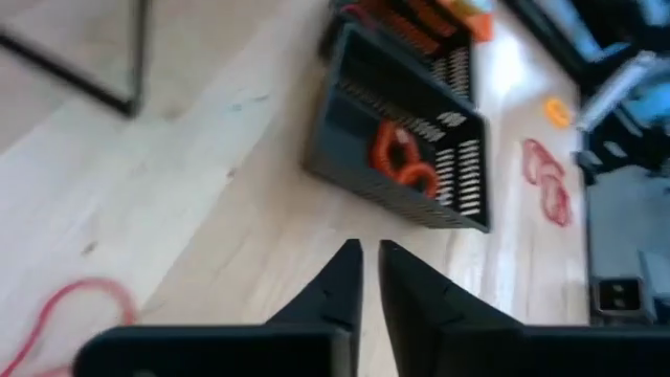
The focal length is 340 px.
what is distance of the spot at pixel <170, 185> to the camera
194 mm
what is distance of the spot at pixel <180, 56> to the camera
223 mm
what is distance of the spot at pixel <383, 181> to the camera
213 mm
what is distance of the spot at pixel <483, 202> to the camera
264 mm
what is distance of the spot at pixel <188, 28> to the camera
233 mm
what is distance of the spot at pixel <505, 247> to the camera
347 mm
